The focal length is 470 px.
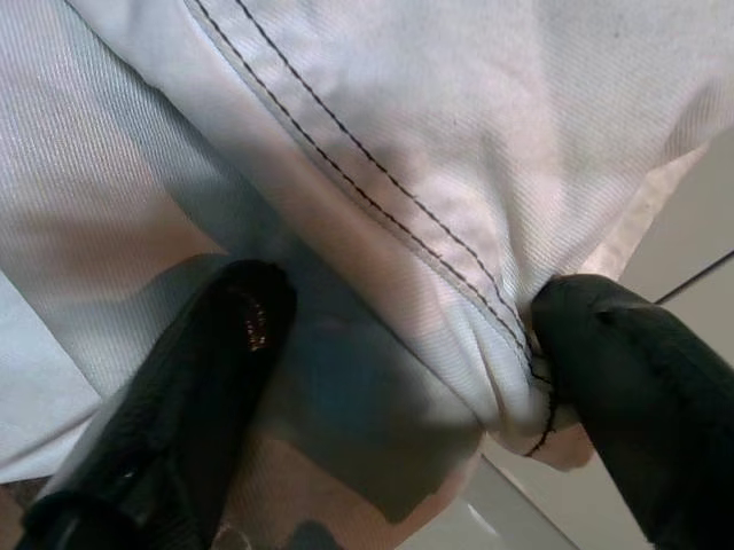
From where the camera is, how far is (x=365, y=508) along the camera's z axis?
10.1 cm

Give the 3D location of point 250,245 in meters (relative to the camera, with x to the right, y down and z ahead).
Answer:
(-0.023, -0.005, 0.092)

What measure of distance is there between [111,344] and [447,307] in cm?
6.4

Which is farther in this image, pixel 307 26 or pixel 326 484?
pixel 326 484

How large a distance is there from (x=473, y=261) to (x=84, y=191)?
0.237 ft

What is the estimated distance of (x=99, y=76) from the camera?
78 millimetres

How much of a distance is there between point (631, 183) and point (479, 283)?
0.122 feet

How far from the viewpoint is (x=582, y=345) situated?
81mm

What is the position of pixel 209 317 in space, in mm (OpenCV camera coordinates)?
(-24, 7, 70)

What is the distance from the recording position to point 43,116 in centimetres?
7.8

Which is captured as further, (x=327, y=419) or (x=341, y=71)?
(x=327, y=419)

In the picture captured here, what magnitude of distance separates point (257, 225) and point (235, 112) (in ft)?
0.078

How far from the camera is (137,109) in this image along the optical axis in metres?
0.081

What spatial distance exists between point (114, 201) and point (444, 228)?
61 mm

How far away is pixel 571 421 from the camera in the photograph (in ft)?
0.303

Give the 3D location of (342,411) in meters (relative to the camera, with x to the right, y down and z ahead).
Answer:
(-0.005, 0.030, 0.099)

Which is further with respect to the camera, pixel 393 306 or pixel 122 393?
pixel 393 306

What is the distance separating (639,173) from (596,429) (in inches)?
1.96

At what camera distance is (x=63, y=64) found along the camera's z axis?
7.6cm

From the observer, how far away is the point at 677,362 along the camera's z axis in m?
0.064

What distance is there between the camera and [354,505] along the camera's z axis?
0.330 feet
